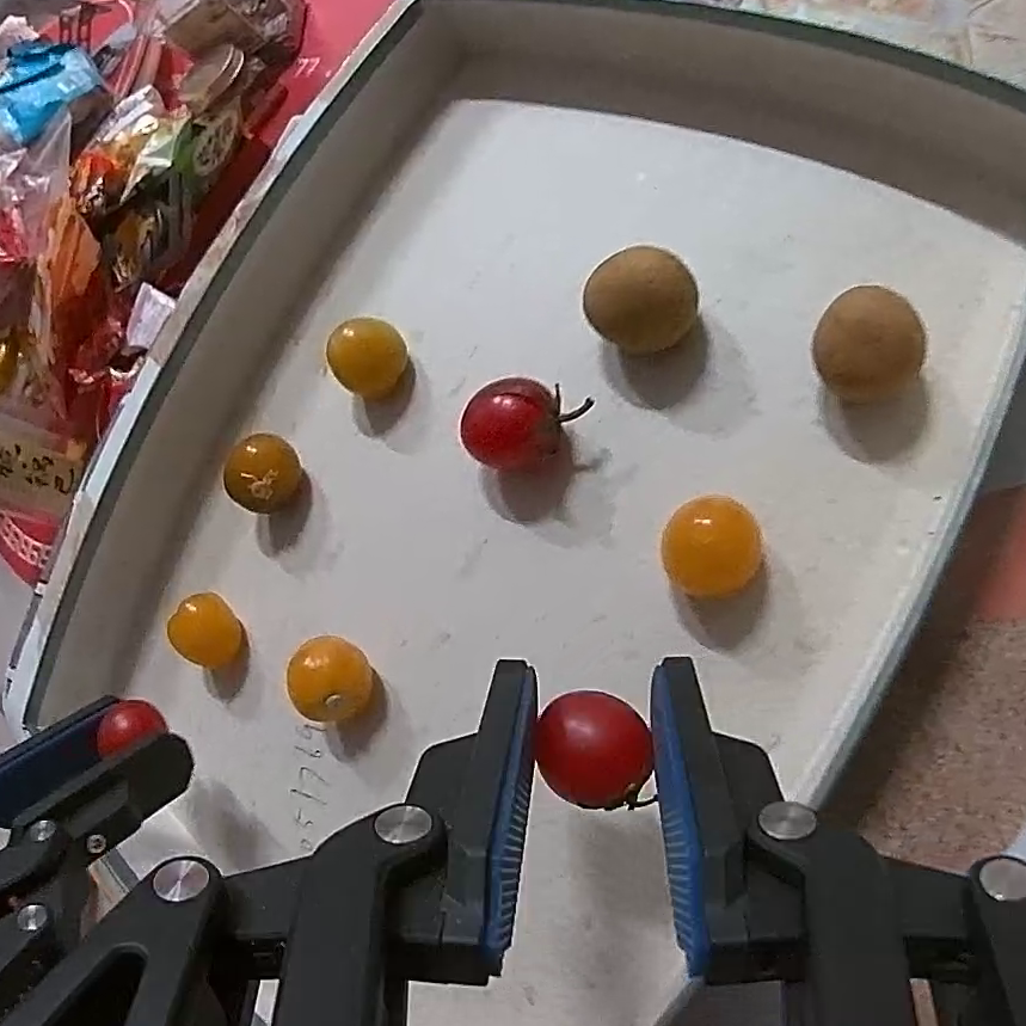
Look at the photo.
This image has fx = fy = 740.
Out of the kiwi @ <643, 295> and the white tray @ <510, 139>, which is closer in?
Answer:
the kiwi
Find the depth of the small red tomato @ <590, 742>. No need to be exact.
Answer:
roughly 11 cm
